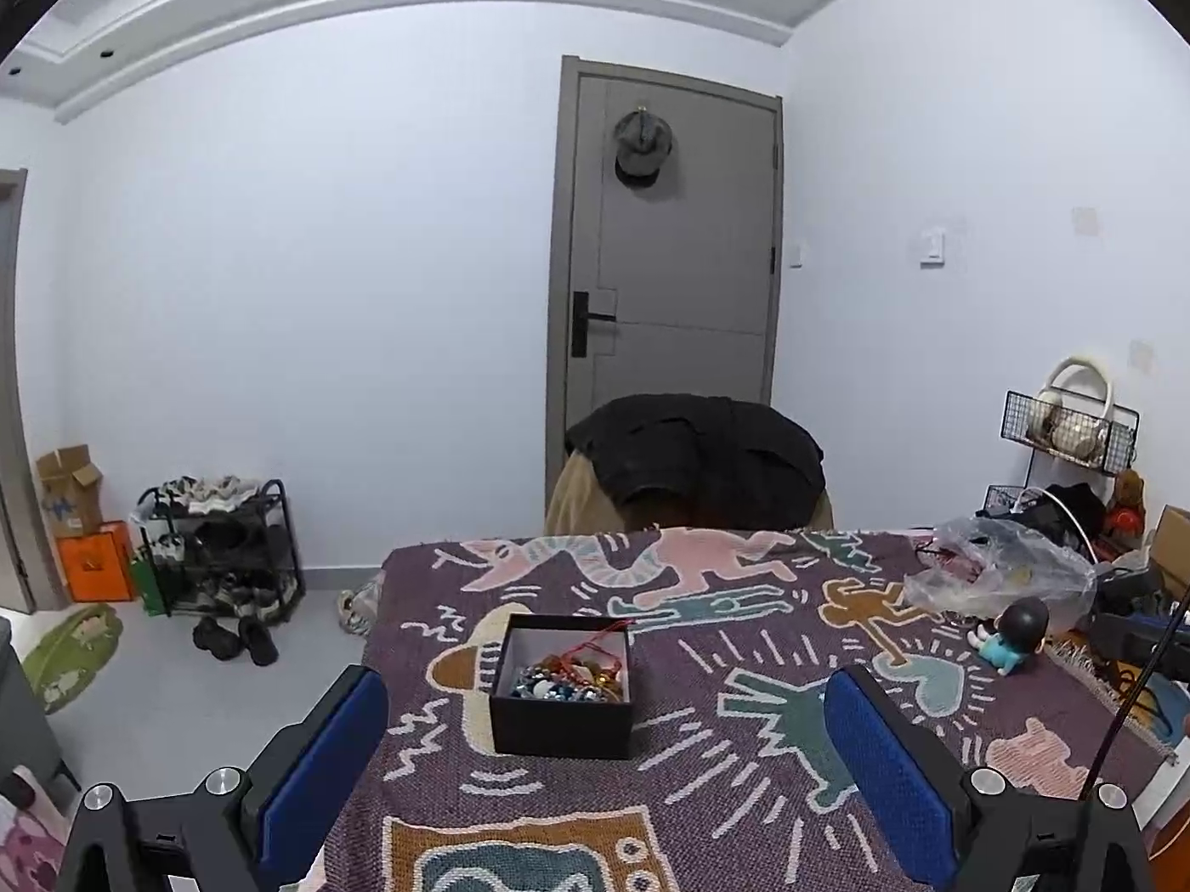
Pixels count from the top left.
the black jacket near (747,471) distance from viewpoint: 92.3 cm
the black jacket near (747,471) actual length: 49.3 cm
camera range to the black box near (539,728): 35.8 cm
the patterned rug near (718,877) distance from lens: 27.0 cm
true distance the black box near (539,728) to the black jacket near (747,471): 68.5 cm
